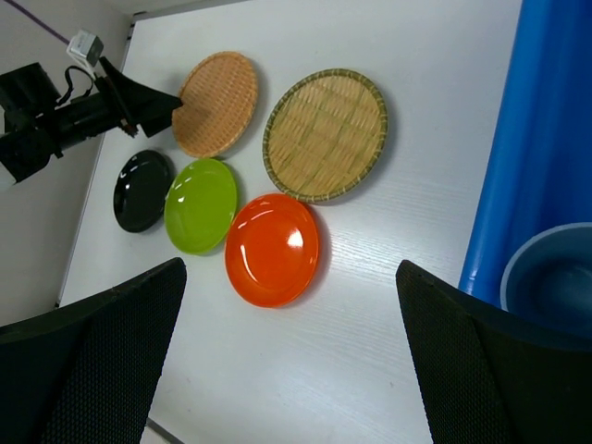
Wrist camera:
> Say how far the tool tip is from the blue cup. (in cm) Round it. Tell me briefly.
Around 27 centimetres, I'd say.
